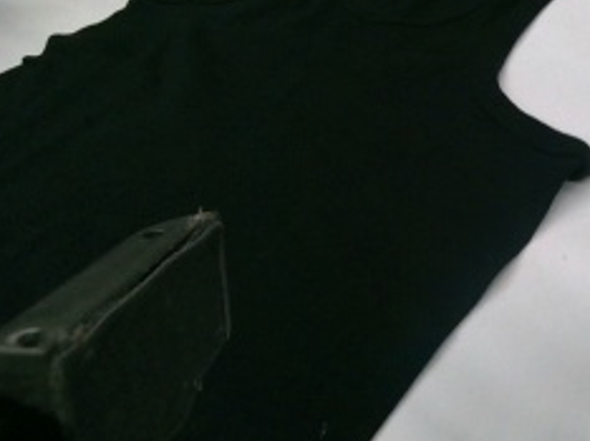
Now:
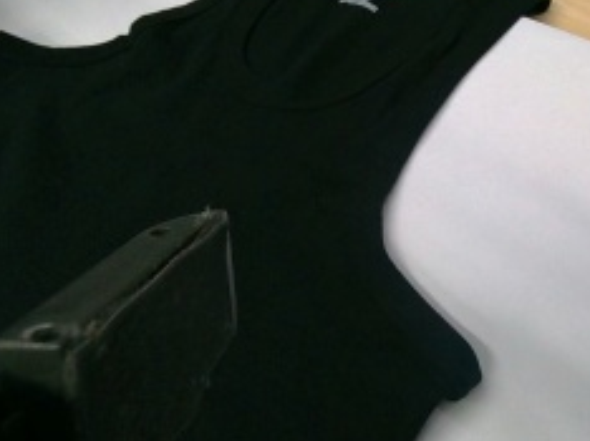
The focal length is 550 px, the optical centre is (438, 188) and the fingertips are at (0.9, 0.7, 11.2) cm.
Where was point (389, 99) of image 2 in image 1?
[487, 19]
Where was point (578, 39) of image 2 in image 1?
out of view
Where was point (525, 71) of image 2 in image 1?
out of view
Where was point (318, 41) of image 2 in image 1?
out of view
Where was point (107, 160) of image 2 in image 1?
[257, 57]
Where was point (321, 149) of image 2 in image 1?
[437, 47]
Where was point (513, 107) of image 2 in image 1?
[586, 24]
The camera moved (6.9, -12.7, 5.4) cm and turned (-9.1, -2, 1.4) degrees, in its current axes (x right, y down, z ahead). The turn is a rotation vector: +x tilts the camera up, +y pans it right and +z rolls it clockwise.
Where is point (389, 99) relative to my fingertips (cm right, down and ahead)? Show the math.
Same point in image 1: (487, 19)
Lens distortion: small
Corrected for the turn = (487, 19) rotated by (9.1, 2, -1.4) degrees = (505, -85)
Shift in y = -85 - 99 = -184 px
Pixels from centre = -85 - 188 = -273 px
Depth = (focal length × move down - pixels from centre × move ahead) / shift = (550 × (-12.7) - (-273) × 5.4) / (-184) = (-6985 - (-1474.2)) / (-184) = -5510.8 / (-184) = 29.9 cm
Right of the camera = (x - centre x) × depth / focal length = (389 - 438) × 29.9 / 550 = -2.7 cm
Down from the camera = (y - centre y) × depth / focal length = (99 - 188) × 29.9 / 550 = -4.8 cm
From the fingertips = (right, down, depth) - fingertips = (-2.7, -4.8, 29.9) - (0.9, 0.7, 11.2) = (-3.6, -5.5, 18.7) cm
Between the fingers? no
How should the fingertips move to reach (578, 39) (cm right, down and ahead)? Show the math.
Same point in image 1: out of view, so can't triangulate
Depth ≈ 31.1 cm
Right of the camera = (x - centre x) × depth / focal length = (578 - 438) × 31.1 / 550 = 7.9 cm
Down from the camera = (y - centre y) × depth / focal length = (39 - 188) × 31.1 / 550 = -8.4 cm
From the fingertips = (right, down, depth) - fingertips = (7.9, -8.4, 31.1) - (0.9, 0.7, 11.2) = (7.0, -9.1, 19.9) cm
Between the fingers? no
